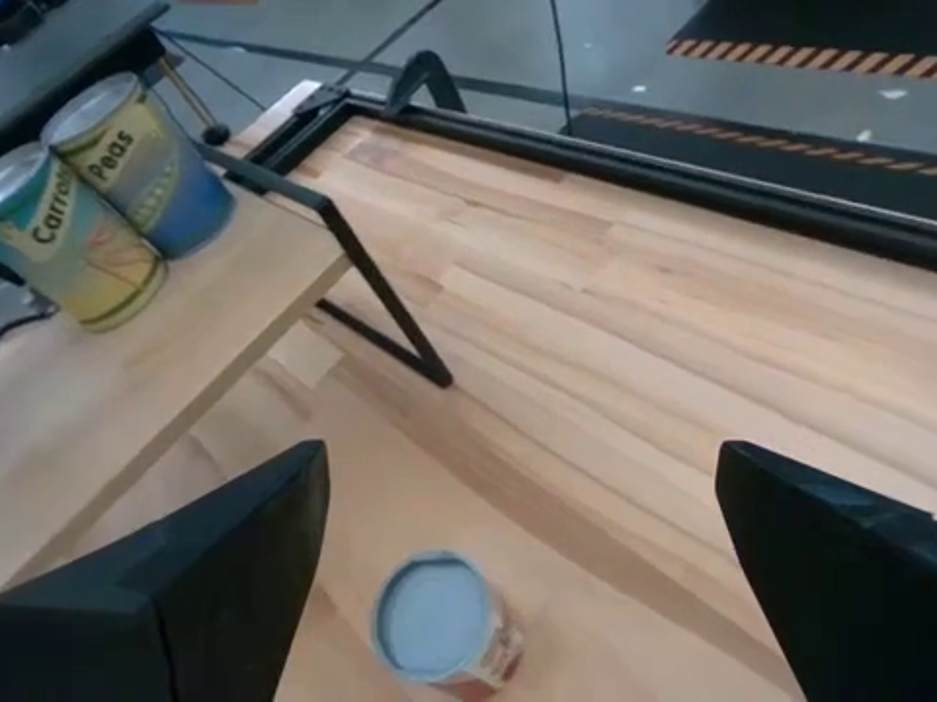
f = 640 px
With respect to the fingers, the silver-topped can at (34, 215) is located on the left.
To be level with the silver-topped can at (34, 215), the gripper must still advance 0.261 meters.
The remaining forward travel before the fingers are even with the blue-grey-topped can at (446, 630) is 0.147 meters.
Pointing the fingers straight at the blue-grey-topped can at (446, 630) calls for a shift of 0.024 meters left and 0.180 meters down.
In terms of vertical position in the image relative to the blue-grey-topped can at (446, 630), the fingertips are further up.
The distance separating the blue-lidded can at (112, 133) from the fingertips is 0.372 meters.
